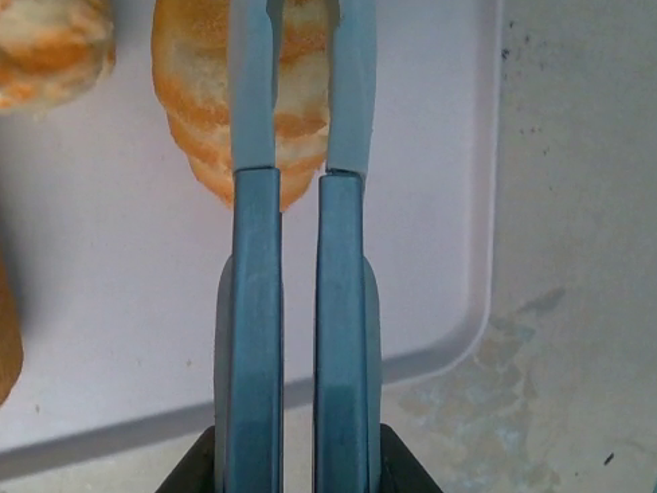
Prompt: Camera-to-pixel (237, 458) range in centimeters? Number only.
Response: 6.6

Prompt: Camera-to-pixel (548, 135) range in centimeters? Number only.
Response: 28.2

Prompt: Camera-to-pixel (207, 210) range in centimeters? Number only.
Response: 22.3

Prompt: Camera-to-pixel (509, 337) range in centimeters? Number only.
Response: 30.9

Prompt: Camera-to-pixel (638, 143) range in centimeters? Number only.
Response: 30.6

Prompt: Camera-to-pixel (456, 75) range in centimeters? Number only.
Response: 25.1

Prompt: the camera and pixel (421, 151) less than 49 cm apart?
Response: yes

